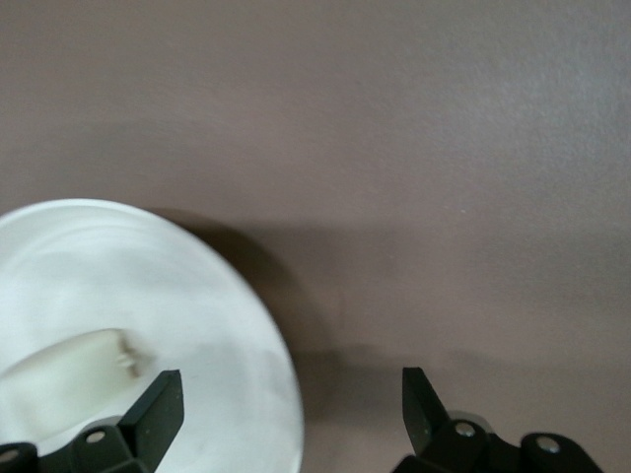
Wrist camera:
Relative to the plate at 147,296, is the camera's pointing error a rightward one?
[A] no
[B] yes
Answer: B
Suppose a fan blew on the bun from the side that faces the centre of the picture. Which way would it get pushed, left or right?
[A] left
[B] right
Answer: A
Sorting the image centre and the bun by x descending, which comes first, the object or the centre?
[A] the centre
[B] the object
Answer: A
To push the plate at 147,296 out of the shot without it ever being centred, should the camera turn right or left?
[A] left
[B] right
Answer: B
